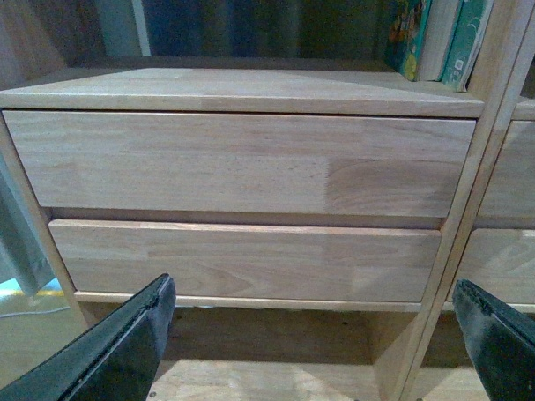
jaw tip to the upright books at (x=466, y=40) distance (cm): 42.8
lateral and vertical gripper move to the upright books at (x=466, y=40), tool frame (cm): 20.7 to the right and 4.3 up
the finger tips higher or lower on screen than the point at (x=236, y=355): higher
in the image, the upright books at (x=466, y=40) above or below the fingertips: above
